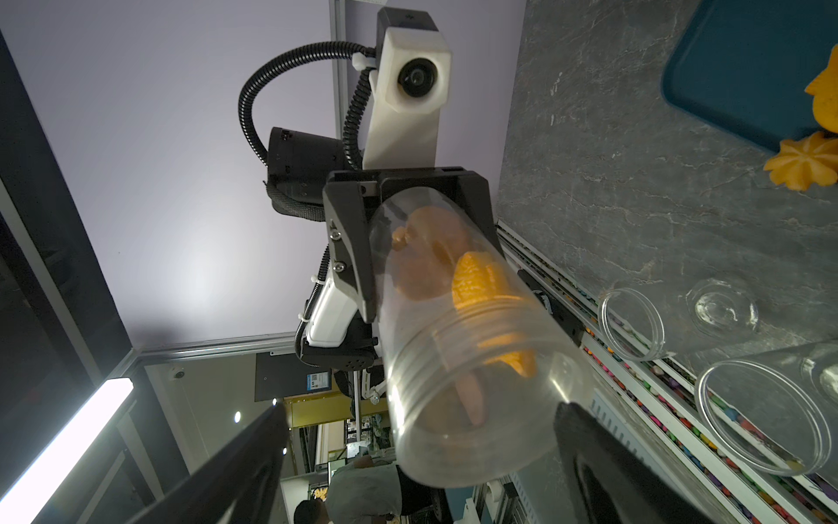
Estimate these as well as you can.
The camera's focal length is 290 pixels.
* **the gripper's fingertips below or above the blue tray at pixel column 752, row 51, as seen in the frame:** below
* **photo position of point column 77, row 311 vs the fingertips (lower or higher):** higher
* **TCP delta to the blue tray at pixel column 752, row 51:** 0.299 m right, 0.123 m up, 0.255 m forward
